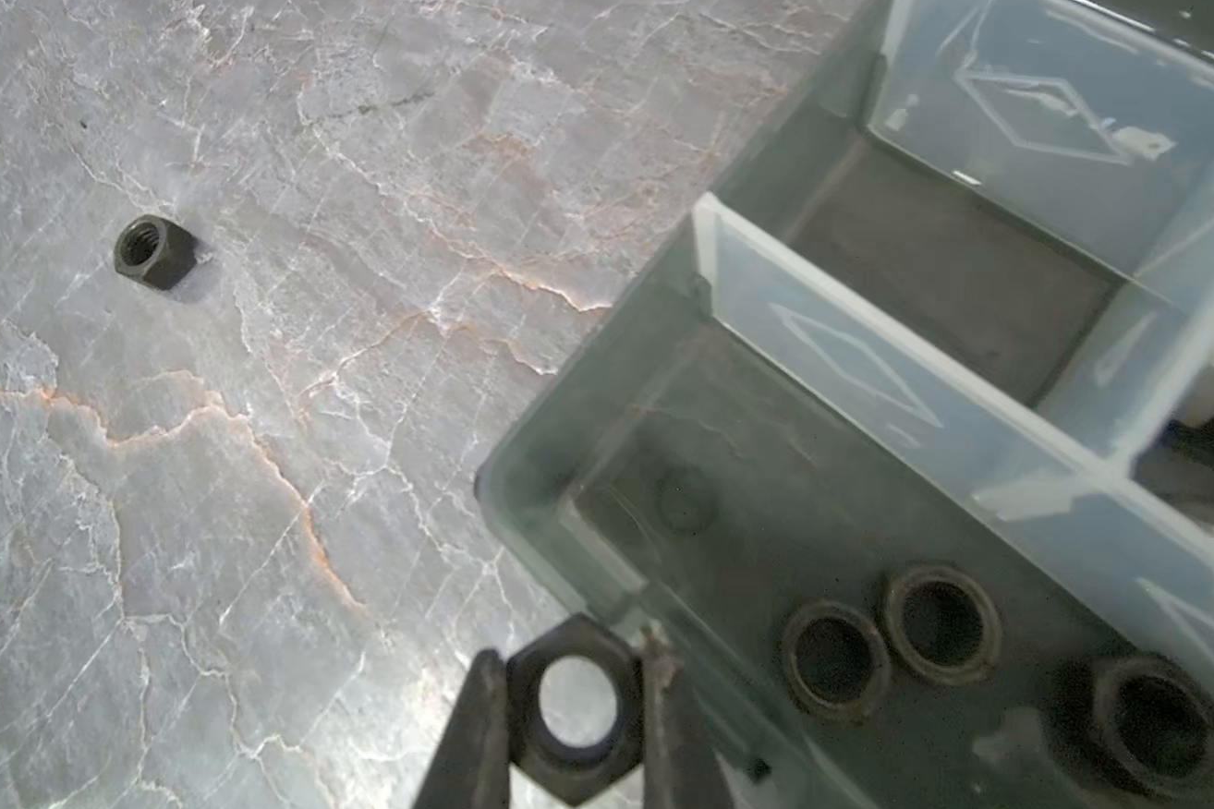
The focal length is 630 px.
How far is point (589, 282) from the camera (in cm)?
17.8
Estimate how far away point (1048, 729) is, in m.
0.124
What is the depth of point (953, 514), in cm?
13.9
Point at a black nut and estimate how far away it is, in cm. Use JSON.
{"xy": [153, 250], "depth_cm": 21.4}
